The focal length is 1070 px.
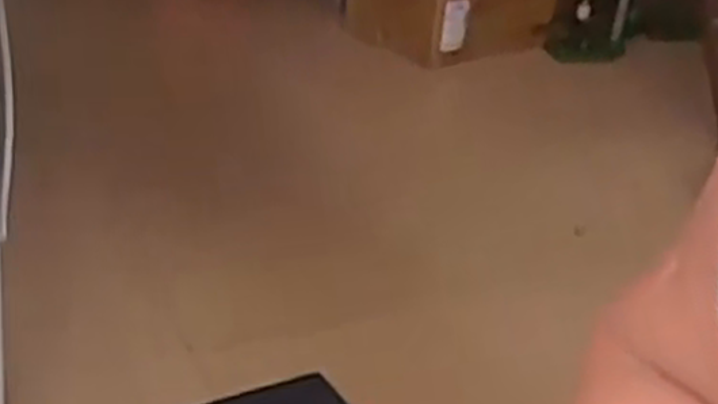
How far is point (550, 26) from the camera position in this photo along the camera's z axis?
2602 millimetres

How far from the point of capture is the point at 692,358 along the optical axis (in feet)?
1.031

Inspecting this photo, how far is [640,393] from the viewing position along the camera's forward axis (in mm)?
315

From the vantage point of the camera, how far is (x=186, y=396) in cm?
194.6

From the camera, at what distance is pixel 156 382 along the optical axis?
191.6 centimetres

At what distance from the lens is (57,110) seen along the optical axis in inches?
73.57

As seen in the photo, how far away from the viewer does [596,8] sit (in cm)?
266.7

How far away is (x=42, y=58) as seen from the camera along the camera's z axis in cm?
184.5

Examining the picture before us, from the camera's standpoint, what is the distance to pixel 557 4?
8.465 ft
